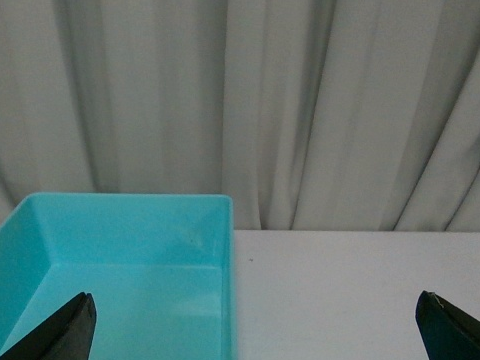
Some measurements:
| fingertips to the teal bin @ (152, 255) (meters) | 0.404 |
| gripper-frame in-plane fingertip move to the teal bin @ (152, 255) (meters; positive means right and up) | (-0.084, -0.225) |
